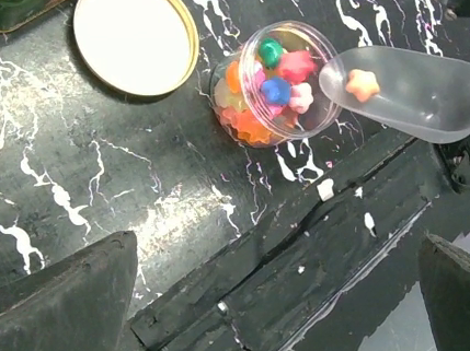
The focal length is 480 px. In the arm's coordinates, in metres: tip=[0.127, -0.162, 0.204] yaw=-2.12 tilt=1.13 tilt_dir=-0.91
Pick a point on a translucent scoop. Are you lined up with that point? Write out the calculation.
Translucent scoop: pixel (435, 101)
Spot straight below the gripper: (99, 243)
Error right in the image ≈ 0.184 m
Error up in the image ≈ 0.097 m
Image right, in the arm's axes = (cos(yaw), sin(yaw)) = (cos(-2.12), sin(-2.12)) = (-0.522, -0.853)
Image up, in the arm's axes = (-sin(yaw), cos(yaw)) = (0.853, -0.522)
Move = error right × image right + error up × image up = 0.184 × (-0.522, -0.853) + 0.097 × (0.853, -0.522) = (-0.013, -0.208) m
Goal = tip + move = (0.127, -0.162) + (-0.013, -0.208) = (0.114, -0.370) m
Distance to move = √((-0.013)² + (-0.208)²) = 0.208 m
Lined up (within 0.02 m)? 0.208 ≥ 0.02, so no
